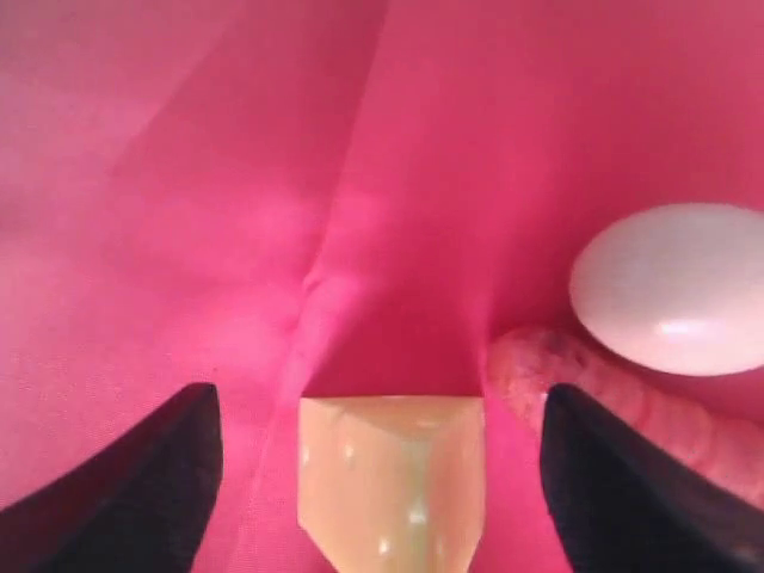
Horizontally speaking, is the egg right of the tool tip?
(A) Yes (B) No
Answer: (A)
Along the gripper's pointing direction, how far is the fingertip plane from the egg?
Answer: 2.1 cm
